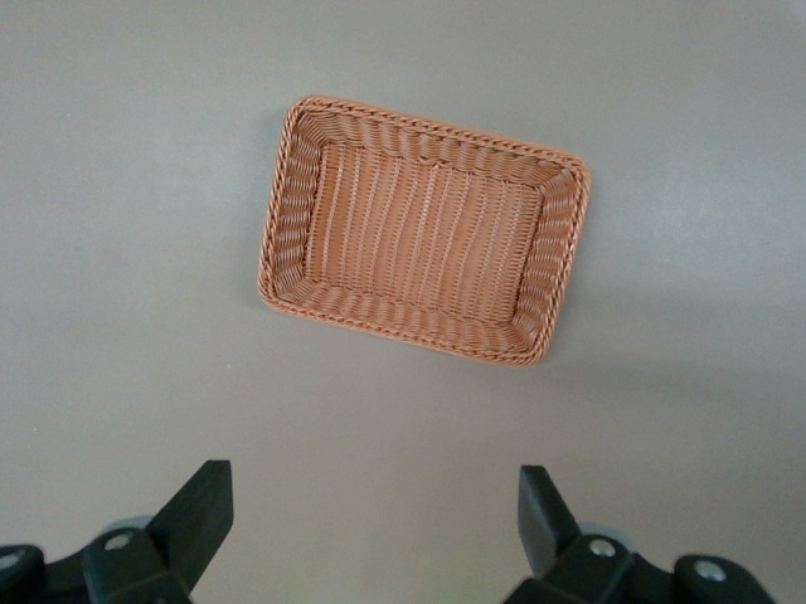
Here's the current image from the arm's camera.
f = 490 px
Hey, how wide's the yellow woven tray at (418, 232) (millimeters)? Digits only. 244
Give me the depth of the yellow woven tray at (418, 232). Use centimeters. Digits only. 60.3
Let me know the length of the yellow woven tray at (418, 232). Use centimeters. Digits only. 34.4
